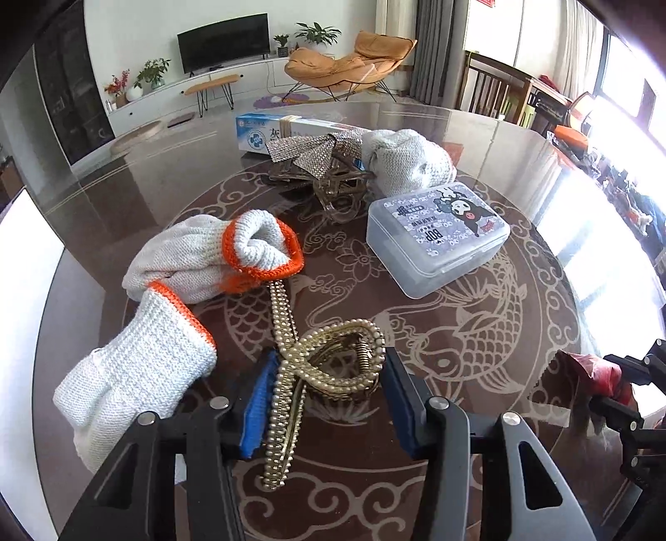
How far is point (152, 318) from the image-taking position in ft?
0.312

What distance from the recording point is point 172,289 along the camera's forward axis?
0.120 meters

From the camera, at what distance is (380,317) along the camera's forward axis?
0.478 ft

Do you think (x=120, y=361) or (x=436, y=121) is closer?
(x=120, y=361)

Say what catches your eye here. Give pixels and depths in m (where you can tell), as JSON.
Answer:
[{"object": "pearl hair clip", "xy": [333, 366], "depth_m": 0.127}, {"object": "rhinestone bow clip", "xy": [307, 148], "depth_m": 0.158}, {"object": "counter", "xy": [499, 353], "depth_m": 0.131}, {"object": "long blue-and-white carton", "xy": [283, 133]}]

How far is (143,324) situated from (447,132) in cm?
43.1

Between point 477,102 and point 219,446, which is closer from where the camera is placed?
point 219,446

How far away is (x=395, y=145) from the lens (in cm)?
14.4

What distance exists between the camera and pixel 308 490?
95 mm

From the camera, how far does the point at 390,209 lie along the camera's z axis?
0.487 ft

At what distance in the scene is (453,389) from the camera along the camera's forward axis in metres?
0.121

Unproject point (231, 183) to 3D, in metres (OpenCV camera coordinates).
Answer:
(-0.092, -0.101, 0.221)

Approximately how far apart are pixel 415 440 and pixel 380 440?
0.054m

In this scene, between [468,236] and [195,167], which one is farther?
[195,167]

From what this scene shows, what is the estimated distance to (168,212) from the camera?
0.202m

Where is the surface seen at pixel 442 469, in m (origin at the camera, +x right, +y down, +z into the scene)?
(0.029, 0.046, 0.048)

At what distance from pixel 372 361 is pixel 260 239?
0.088 metres

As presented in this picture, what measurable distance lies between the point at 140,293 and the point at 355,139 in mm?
165
